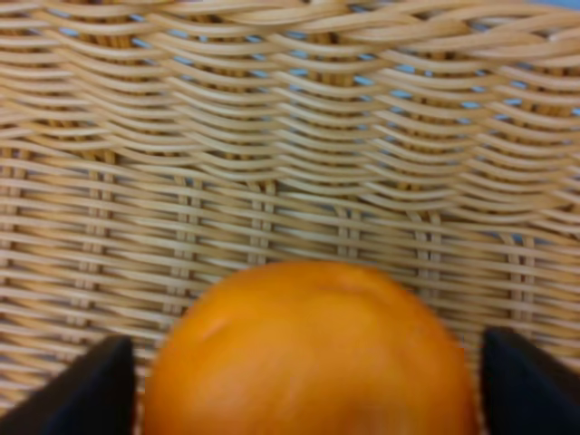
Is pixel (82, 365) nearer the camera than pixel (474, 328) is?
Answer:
Yes
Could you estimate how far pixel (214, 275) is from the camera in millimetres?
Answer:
165
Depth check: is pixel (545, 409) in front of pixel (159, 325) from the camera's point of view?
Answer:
Yes
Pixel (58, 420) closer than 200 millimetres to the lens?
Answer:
Yes
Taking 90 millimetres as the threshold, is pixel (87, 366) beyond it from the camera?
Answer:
Yes
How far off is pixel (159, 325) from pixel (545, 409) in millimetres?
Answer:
106
